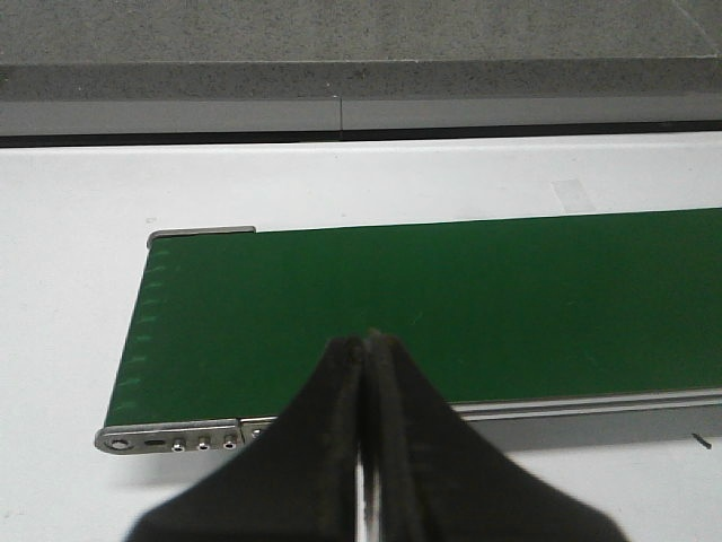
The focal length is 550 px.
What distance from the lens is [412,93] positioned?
0.565 meters

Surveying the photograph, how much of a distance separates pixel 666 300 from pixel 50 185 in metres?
0.550

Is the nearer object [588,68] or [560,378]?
[560,378]

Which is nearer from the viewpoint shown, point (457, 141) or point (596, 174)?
point (596, 174)

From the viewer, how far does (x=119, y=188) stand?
21.64 inches

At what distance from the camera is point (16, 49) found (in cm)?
54.5

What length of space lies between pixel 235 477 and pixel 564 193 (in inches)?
21.05

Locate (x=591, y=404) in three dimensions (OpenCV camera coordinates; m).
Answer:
(0.135, 0.093, 0.328)

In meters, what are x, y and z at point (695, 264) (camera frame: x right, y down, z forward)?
(0.236, 0.013, 0.395)

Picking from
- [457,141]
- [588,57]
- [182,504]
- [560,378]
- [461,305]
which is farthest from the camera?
[457,141]

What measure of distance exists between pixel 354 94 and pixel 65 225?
30.2cm

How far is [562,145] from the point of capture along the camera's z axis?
1.979 ft

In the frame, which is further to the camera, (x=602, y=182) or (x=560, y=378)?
(x=602, y=182)

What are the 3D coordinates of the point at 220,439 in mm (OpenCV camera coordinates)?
(-80, 110, 317)

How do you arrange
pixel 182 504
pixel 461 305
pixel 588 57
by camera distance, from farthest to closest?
pixel 588 57 → pixel 461 305 → pixel 182 504

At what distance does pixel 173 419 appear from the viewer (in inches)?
12.40

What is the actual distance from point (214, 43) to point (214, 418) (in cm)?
38.7

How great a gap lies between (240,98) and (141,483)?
0.366 metres

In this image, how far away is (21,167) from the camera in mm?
570

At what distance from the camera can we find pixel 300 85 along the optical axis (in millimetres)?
552

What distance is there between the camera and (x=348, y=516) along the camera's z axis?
6.6cm

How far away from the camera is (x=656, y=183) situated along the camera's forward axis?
1.837ft

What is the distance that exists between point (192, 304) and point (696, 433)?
1.163 feet
